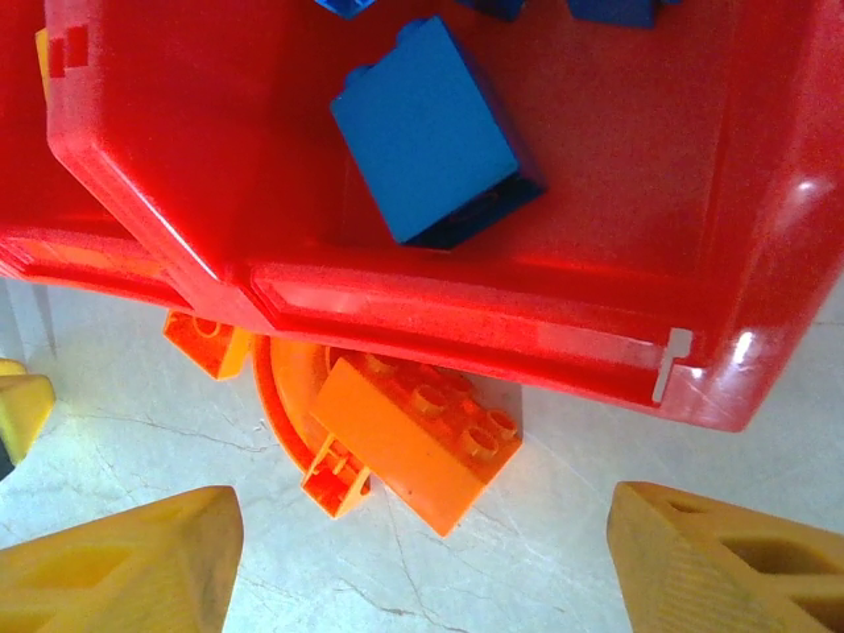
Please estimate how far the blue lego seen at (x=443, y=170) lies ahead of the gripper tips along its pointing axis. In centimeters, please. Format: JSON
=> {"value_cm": 4}
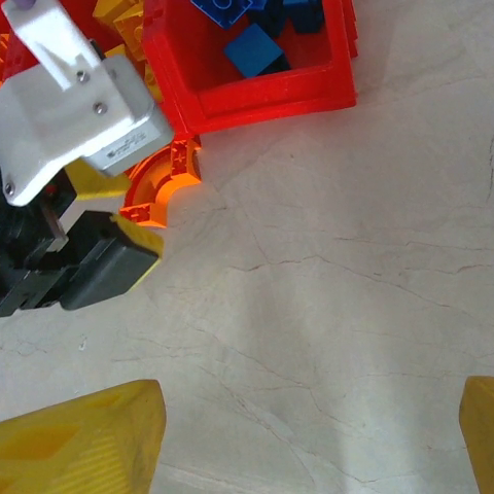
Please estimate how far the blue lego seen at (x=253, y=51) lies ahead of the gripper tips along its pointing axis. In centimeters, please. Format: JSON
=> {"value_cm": 25}
